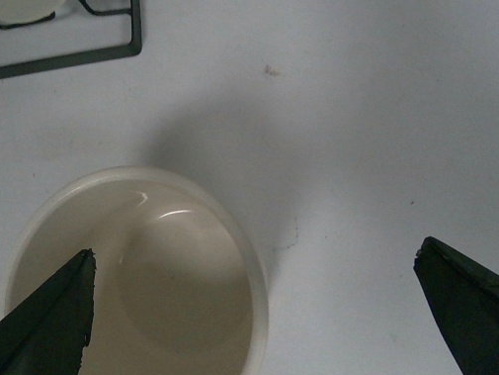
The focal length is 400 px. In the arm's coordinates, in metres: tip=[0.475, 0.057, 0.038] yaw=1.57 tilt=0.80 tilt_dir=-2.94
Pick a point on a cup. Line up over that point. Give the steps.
Cup: pixel (181, 322)
Where the gripper would land: (248, 255)
Gap right in the picture ≈ -0.044 m
Gap up in the picture ≈ -0.032 m
Picture right, in the arm's axes = (cos(yaw), sin(yaw)) = (cos(1.57), sin(1.57)) = (0.001, 1.000)
Picture up, in the arm's axes = (-sin(yaw), cos(yaw)) = (-1.000, 0.001)
Move = gap right × picture right + gap up × picture up = -0.044 × (0.001, 1.000) + (-0.032) × (-1.000, 0.001) = (0.032, -0.044) m
Goal = tip + move = (0.475, 0.057) + (0.032, -0.044) = (0.507, 0.013) m
Distance to move = √(0.032² + (-0.044)²) = 0.054 m
Lined up already (within 0.02 m)? 0.054 ≥ 0.02, so no
